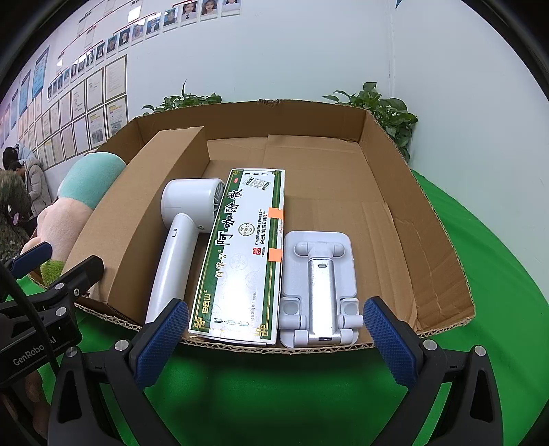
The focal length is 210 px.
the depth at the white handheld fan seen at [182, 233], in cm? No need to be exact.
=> 18 cm.
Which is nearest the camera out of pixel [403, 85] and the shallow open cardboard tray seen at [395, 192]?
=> The shallow open cardboard tray seen at [395, 192].
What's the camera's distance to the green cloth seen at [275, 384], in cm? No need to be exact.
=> 13 cm.
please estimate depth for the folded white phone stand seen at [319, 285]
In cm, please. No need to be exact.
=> 16 cm.
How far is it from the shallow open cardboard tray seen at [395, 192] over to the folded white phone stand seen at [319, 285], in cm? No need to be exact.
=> 16 cm.
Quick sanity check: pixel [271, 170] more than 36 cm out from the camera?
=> No.
